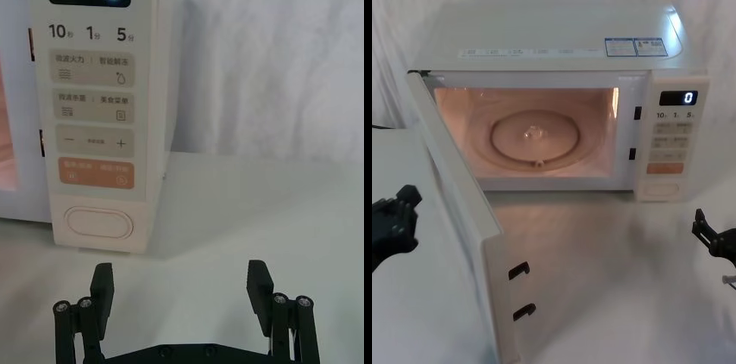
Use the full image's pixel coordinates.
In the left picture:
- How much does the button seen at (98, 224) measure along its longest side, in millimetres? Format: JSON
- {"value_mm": 58}
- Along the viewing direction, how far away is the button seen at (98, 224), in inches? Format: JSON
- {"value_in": 11}
